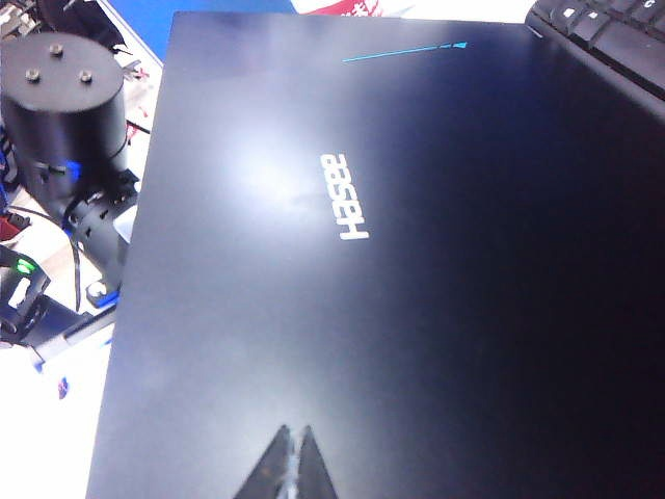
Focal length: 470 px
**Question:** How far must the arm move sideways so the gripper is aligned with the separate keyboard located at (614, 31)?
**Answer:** right 17.0 cm

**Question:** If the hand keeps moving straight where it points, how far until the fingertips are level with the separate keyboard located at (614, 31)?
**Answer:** 25.3 cm

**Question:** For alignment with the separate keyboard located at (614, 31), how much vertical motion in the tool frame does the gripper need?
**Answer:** up 4.4 cm

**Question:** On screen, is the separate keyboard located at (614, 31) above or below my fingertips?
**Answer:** above

